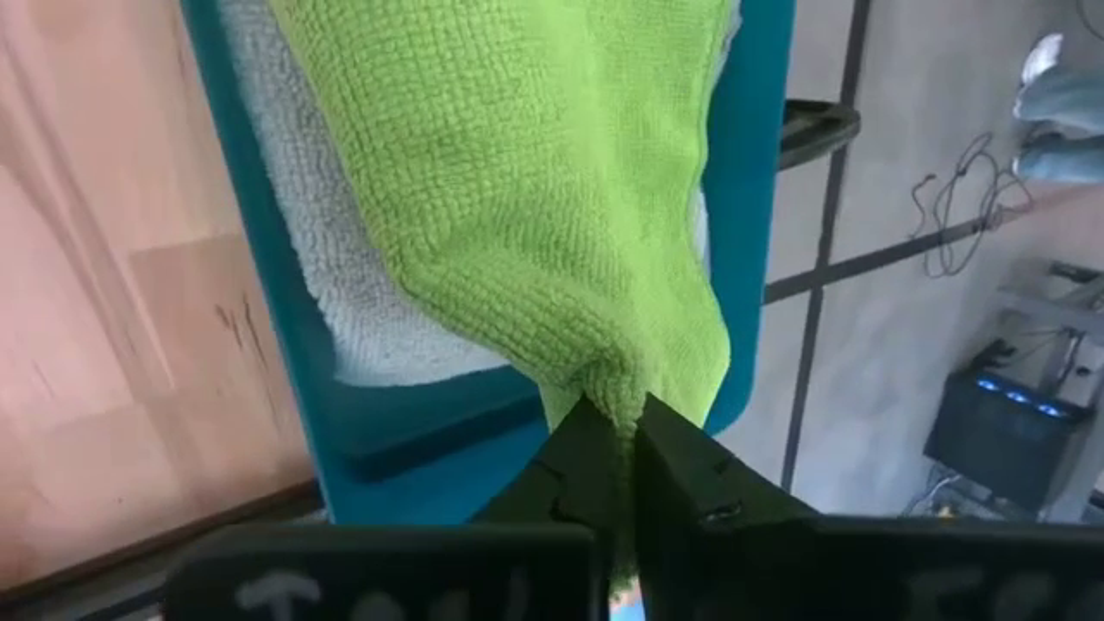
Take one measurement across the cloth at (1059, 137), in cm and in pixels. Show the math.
True span ≈ 44.5 cm
Edge pixels: (1059, 66), (1059, 180)
Span in the image = 180 - 66 = 114 px
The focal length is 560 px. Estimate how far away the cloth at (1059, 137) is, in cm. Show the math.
Distance = focal length × true span / span in the image = 560 × 44.5 / 114 = 218.6 cm
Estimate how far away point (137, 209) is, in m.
0.17
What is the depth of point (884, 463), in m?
2.71
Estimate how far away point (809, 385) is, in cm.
208.4
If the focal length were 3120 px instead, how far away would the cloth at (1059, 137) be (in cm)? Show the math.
Distance = focal length × true span / span in the image = 3120 × 44.5 / 114 = 1217.9 cm
